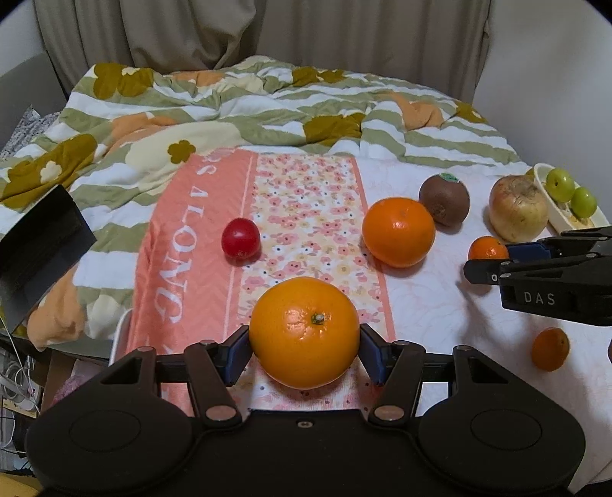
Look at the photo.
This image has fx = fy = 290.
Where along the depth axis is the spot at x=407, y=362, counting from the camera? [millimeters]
Its depth is about 90 millimeters.
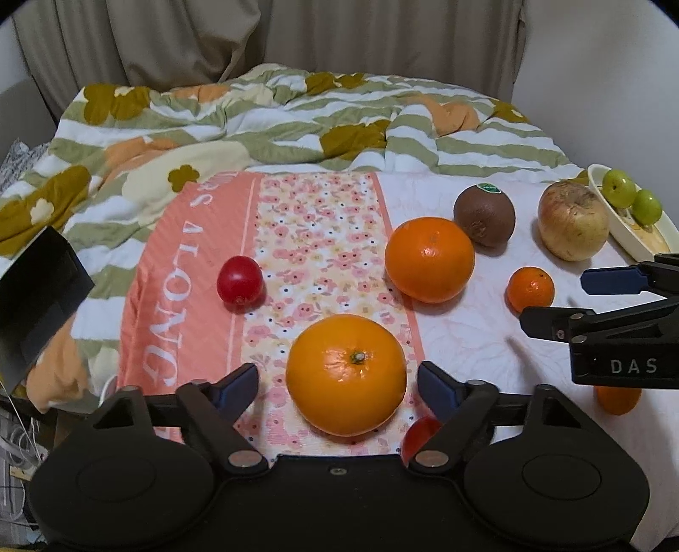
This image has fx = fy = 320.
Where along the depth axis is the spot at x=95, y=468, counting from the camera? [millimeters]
Its depth is about 45 millimeters.
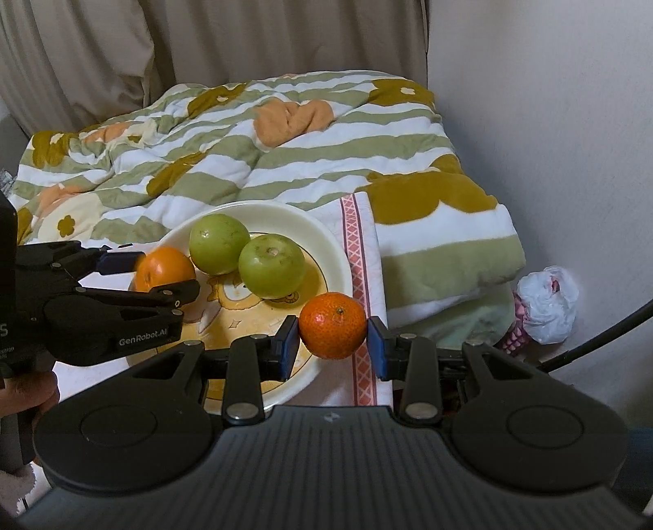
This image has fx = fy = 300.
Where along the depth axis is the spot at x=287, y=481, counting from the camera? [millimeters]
Its depth is about 38 millimeters.
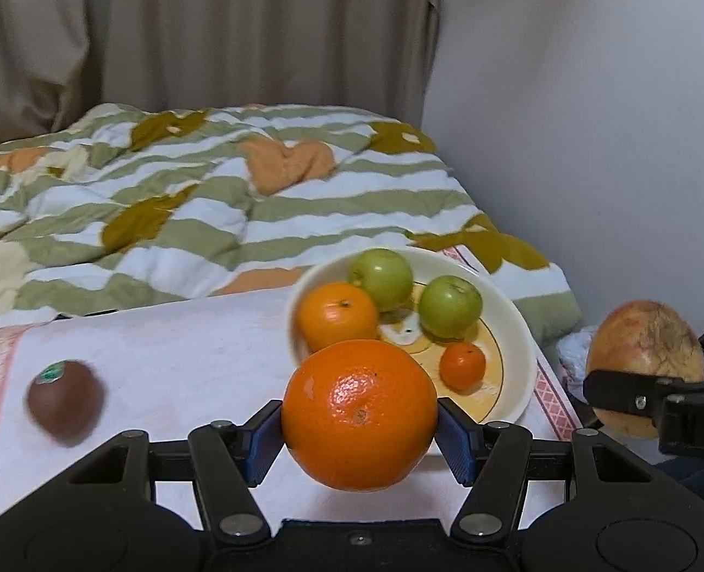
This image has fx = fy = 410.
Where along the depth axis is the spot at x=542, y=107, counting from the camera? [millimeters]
Its depth is about 799 millimeters.
